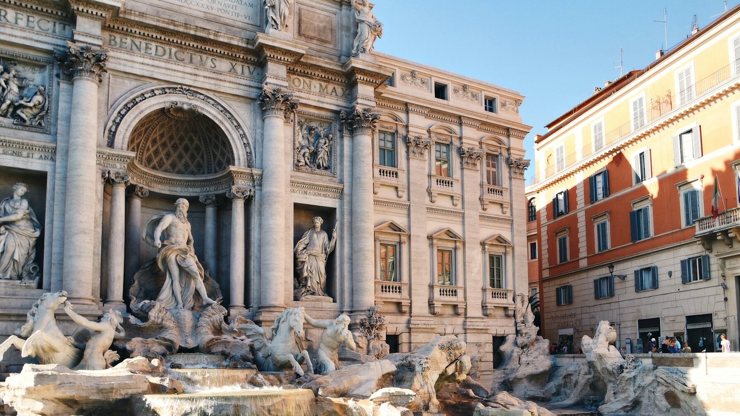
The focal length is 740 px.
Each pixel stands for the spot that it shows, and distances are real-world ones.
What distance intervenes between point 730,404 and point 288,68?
17.0 meters

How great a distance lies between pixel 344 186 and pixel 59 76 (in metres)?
9.57

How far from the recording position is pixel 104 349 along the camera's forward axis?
17.6m

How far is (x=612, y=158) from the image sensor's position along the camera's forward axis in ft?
112

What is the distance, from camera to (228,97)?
23.6 metres

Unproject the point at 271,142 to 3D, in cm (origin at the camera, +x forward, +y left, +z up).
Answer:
(2351, 315, 210)

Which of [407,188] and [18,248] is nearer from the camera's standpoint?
[18,248]

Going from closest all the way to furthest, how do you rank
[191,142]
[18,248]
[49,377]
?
1. [49,377]
2. [18,248]
3. [191,142]

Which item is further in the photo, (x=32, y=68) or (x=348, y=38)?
(x=348, y=38)

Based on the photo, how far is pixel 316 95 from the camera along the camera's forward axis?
2543cm

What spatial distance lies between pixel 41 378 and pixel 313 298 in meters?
11.2

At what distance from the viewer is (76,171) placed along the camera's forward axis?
20.2 metres

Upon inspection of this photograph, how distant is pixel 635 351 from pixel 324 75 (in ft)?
57.3

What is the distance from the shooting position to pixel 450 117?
96.2 ft

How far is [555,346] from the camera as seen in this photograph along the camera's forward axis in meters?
33.4

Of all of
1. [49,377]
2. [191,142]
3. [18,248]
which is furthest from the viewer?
[191,142]

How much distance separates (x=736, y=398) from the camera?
2111 cm

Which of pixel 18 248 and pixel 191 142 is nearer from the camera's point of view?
pixel 18 248

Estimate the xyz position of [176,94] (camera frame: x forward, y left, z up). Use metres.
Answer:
(22.61, 5.92, 3.47)

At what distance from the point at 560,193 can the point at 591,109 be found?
4763mm

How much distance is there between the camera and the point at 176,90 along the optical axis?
22.6 meters

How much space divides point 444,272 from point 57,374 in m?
16.5

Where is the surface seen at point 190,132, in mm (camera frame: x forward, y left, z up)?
(24181, 5872, 2458)
